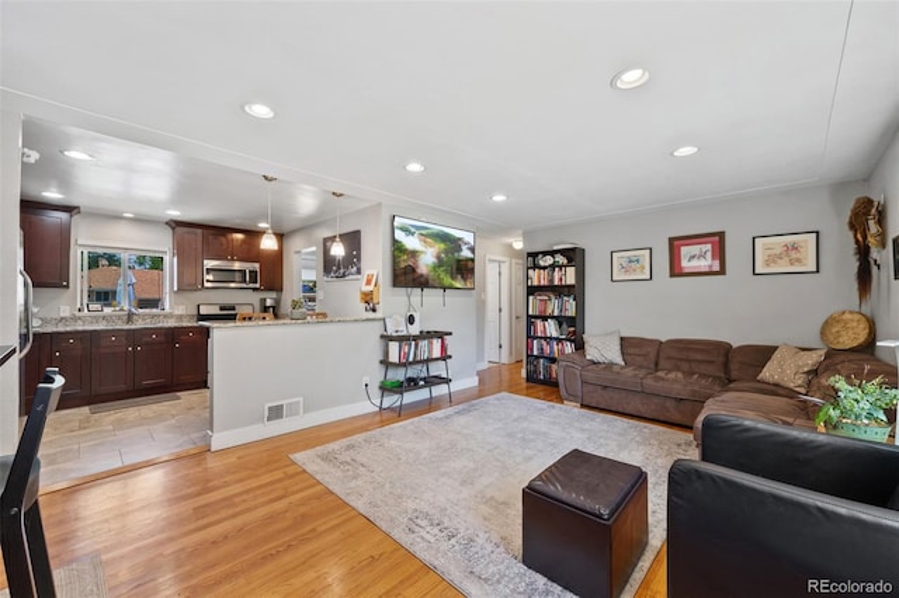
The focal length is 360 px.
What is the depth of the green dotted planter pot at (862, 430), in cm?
167.1
